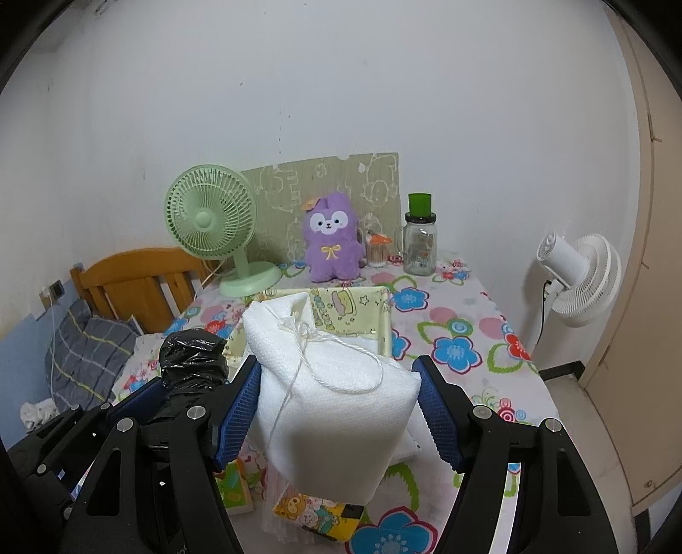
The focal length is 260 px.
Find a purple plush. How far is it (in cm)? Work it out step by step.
Pixel: (330, 226)
Opposite edges: (304, 239), (356, 235)
Size in the image = √((356 − 304)² + (239 − 235)²) = 52 px
True size ≈ 12.5 cm
Depth = focal length × true size / size in the image = 260 × 12.5 / 52 = 62.5 cm
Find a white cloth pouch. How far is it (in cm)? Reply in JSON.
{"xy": [335, 406], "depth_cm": 8.7}
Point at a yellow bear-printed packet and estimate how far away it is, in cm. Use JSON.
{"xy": [311, 510], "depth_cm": 16.7}
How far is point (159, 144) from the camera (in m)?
0.573
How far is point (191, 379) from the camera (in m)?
0.132
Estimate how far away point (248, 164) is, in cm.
61.9
